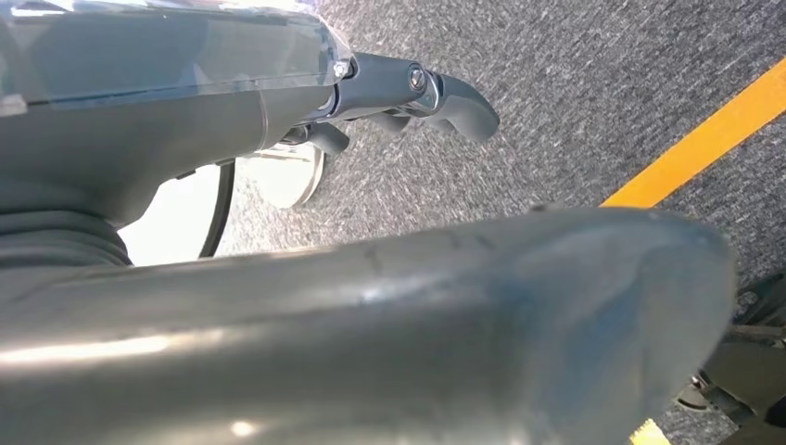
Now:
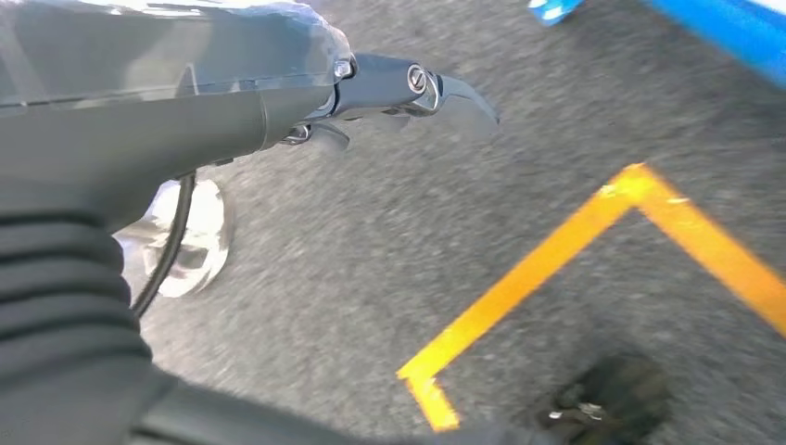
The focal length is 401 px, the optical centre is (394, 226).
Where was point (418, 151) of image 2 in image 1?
[531, 20]
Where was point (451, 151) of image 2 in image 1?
[576, 13]
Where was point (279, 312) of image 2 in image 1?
[383, 218]
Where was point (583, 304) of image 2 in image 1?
[763, 196]
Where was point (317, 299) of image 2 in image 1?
[421, 204]
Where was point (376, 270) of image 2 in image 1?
[485, 168]
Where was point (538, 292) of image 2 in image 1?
[694, 183]
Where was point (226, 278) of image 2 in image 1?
[328, 187]
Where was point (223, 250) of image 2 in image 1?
[323, 159]
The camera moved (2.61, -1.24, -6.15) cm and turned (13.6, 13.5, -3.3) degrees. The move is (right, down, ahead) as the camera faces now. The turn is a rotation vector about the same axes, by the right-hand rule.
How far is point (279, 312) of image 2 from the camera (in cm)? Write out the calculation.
Same point in image 1: (383, 218)
Lens distortion: small
With the camera's turn undone = (383, 218) rotated by (-13.6, -13.5, 3.3) degrees = (282, 313)
Shift in x = 282 − 279 = 3 px, too small to triangulate
Depth ≈ 90.7 cm
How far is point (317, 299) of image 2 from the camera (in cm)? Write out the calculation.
Same point in image 1: (421, 204)
Lens distortion: small
With the camera's turn undone = (421, 204) rotated by (-13.6, -13.5, 3.3) degrees = (324, 300)
Shift in x = 324 − 317 = 7 px, too small to triangulate
Depth ≈ 86.3 cm
